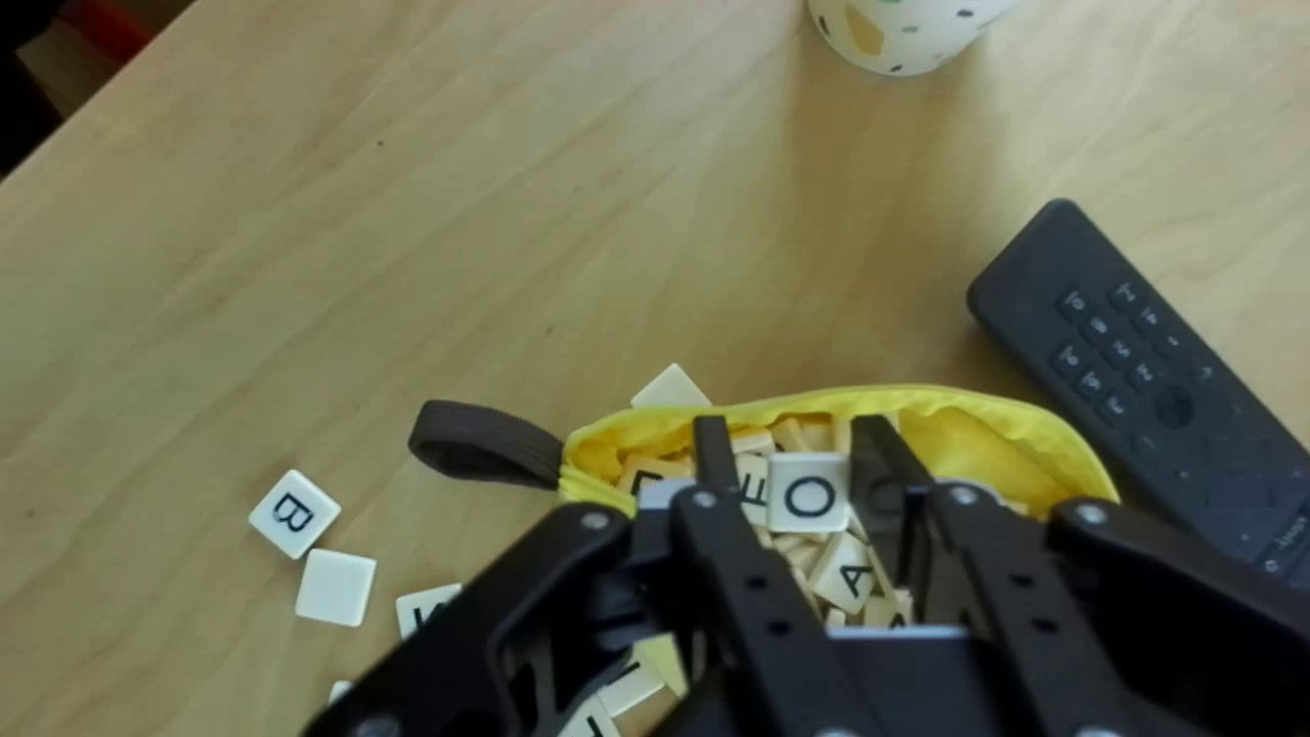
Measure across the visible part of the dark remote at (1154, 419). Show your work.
True span ≈ 4.5 cm
Endpoints: (1110, 461), (1219, 359)
Apparent span = √((1219 - 1110)² + (461 - 359)²) = 149 px
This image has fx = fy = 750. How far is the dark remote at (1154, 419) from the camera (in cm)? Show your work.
Distance from the camera = focal length × true span / apparent span = 750 × 4.5 / 149 = 22.7 cm
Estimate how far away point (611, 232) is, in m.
0.233
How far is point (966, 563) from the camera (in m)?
0.101
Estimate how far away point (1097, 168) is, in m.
0.245
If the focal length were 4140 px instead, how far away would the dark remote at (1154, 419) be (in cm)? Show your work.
Distance from the camera = focal length × true span / apparent span = 4140 × 4.5 / 149 = 125.0 cm
